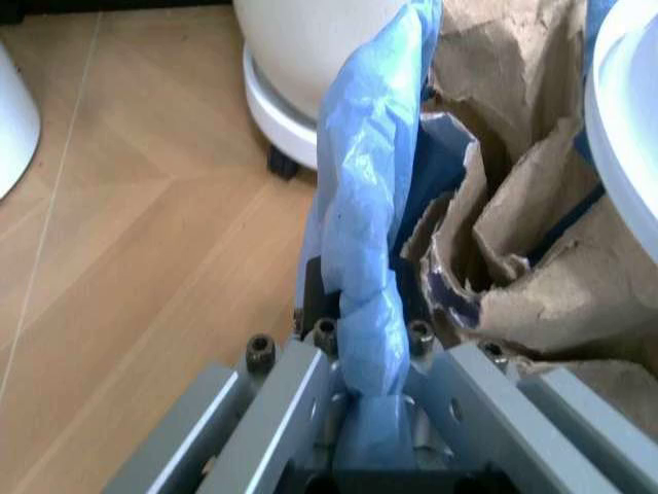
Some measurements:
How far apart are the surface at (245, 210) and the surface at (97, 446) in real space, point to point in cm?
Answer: 32.4 cm.
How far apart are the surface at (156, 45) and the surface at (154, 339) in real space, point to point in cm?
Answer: 54.7 cm.
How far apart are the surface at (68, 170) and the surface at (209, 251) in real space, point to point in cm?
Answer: 29.7 cm.
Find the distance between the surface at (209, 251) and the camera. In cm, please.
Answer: 54.4 cm.
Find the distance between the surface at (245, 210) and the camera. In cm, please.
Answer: 58.1 cm.
